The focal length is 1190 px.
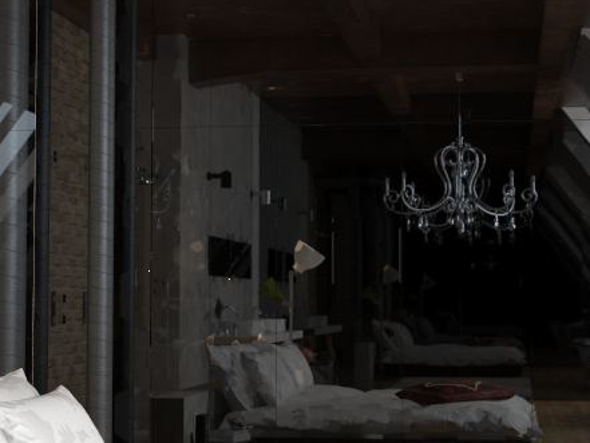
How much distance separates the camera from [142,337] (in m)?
6.33

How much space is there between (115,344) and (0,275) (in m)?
1.30

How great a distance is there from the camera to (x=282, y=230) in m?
6.24

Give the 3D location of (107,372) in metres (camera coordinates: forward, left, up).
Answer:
(6.14, 0.96, -0.78)

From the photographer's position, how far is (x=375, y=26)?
622 cm

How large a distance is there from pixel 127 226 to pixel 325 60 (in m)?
1.37

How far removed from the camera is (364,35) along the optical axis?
6226 millimetres

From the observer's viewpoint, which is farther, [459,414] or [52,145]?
[52,145]

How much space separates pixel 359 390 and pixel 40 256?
6.10ft

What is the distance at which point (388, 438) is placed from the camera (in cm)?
606

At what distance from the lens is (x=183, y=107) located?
6.38 metres

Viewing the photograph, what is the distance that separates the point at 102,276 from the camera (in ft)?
20.2

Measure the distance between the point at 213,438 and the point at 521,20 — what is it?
270 cm

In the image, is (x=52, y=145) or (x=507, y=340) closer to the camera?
(x=507, y=340)

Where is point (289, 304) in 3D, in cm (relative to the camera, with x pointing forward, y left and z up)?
(620, 3, -43)

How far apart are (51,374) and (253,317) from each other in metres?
1.14

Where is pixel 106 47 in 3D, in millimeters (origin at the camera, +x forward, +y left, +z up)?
(6229, 969, 896)

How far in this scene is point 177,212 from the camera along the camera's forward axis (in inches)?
250

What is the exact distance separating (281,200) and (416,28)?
1138mm

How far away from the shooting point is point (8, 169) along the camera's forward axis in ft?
17.3
